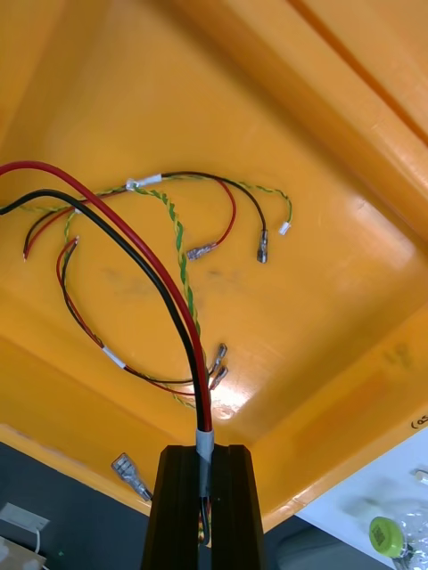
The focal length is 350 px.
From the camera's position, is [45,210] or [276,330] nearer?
[45,210]

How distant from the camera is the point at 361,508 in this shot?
0.369 m

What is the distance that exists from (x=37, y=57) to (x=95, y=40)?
0.117 ft

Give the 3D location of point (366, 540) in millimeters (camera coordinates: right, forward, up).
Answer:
(181, 395, -290)

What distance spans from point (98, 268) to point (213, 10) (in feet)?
0.559

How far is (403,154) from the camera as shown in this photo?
0.155m

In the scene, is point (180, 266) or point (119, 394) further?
point (119, 394)

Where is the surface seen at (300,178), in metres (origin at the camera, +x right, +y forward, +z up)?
(0.059, 0.222, 0.067)

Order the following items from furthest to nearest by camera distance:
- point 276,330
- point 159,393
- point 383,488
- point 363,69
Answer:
point 383,488
point 159,393
point 276,330
point 363,69

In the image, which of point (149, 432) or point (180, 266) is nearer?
point (180, 266)

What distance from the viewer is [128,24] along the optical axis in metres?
0.191

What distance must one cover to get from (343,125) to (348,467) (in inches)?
8.68

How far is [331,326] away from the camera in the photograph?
0.269m

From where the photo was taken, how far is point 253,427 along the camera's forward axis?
31.8cm

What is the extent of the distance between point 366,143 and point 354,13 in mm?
49

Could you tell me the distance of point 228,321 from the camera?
270 millimetres

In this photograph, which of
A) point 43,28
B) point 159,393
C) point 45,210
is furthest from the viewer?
point 159,393

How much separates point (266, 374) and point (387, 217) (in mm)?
151

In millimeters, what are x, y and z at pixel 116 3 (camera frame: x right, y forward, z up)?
(-49, 188, 152)

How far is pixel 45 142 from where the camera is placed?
21.9cm

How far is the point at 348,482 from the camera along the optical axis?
35.1 centimetres

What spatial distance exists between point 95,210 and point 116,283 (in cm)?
5.5

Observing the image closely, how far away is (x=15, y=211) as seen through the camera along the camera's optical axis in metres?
0.239
